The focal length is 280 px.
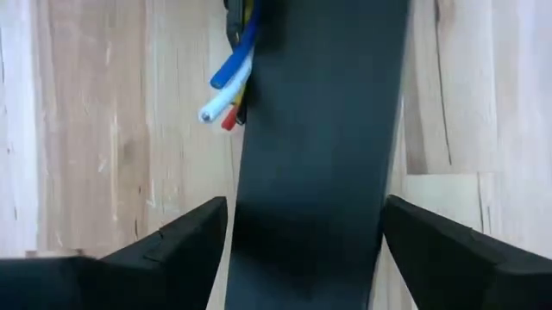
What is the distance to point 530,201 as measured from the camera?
0.429 feet

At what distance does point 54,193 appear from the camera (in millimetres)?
128

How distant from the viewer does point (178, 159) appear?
0.130m

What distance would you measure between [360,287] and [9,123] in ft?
0.555

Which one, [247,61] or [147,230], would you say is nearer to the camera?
[247,61]

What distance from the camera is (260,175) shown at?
0.104 m

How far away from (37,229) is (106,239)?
32 mm

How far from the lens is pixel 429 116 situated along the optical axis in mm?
132

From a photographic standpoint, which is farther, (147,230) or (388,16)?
(147,230)

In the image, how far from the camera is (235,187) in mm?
129

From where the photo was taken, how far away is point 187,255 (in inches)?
2.74

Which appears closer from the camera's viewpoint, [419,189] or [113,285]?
[113,285]

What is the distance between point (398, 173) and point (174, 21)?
0.424 feet

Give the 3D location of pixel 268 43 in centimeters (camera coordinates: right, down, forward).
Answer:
(-0.3, -4.2, 10.2)

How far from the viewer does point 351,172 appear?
0.312 feet

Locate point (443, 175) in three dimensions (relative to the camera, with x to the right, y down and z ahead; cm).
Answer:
(7.8, 0.9, 13.1)

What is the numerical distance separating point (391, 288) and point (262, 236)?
7.0 cm

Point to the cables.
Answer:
(226,90)
